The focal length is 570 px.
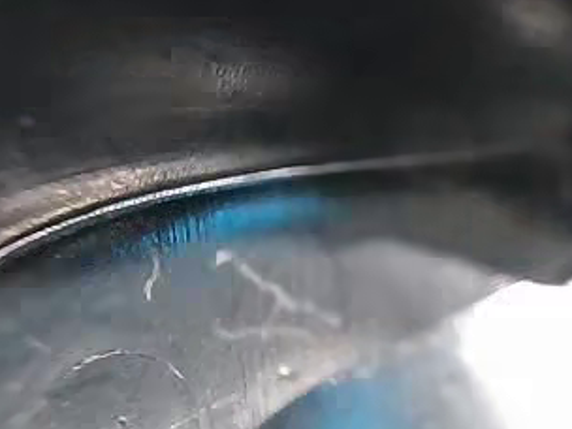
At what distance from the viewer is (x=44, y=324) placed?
0.079 m

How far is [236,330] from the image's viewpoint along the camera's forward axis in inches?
3.26

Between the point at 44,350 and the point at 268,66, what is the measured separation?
4.4cm

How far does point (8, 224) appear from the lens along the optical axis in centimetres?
7.8

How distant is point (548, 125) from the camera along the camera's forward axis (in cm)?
8.9

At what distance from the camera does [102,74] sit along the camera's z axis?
7.4cm

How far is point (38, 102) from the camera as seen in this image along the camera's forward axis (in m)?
0.074

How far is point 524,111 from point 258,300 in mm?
50

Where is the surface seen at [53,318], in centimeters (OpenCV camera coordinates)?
(-2.8, 1.4, 7.9)

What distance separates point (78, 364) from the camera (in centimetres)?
7.8

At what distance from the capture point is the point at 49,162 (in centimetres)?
7.7

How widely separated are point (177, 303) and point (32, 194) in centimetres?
2.1

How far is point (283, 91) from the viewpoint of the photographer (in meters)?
0.076

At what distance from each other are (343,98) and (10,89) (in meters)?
0.036

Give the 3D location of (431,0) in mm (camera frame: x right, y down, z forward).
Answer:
(17, -25, 70)

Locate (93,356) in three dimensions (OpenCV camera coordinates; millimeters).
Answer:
(-24, 18, 79)
